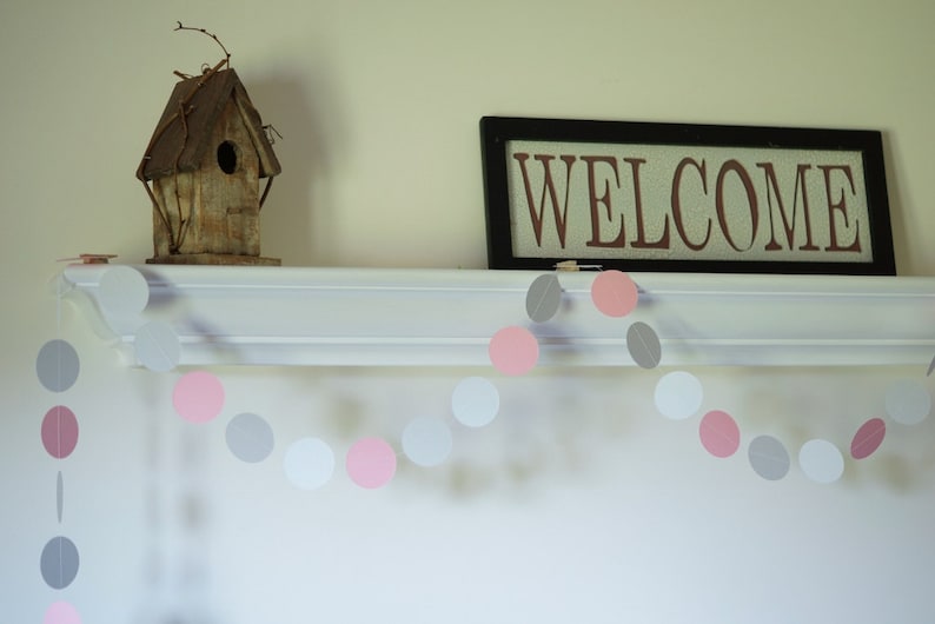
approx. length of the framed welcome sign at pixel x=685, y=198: 0.4 m
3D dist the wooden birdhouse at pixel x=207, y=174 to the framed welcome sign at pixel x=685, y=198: 0.5 m
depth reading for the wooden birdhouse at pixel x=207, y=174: 1.5 m
